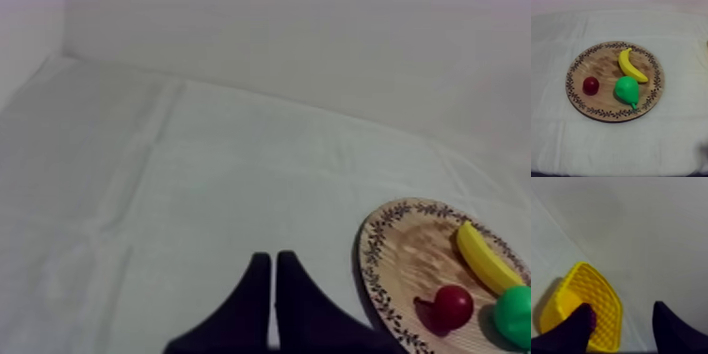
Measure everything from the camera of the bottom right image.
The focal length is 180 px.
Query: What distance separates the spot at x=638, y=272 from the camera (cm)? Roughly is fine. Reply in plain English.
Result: The spot at x=638, y=272 has a depth from the camera of 71 cm.
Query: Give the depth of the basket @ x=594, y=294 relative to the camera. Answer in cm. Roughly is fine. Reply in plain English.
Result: From the viewpoint of this photo, the basket @ x=594, y=294 is 51 cm away.
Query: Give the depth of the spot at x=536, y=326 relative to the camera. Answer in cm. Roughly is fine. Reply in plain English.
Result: In this image, the depth of the spot at x=536, y=326 is roughly 35 cm.
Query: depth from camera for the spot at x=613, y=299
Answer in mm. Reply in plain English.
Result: The z-distance from the camera to the spot at x=613, y=299 is 504 mm.
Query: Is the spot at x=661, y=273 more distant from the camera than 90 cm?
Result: No.
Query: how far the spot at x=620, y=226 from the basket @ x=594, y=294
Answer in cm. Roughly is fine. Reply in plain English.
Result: Measured point to point, the spot at x=620, y=226 and the basket @ x=594, y=294 are 26 cm apart.
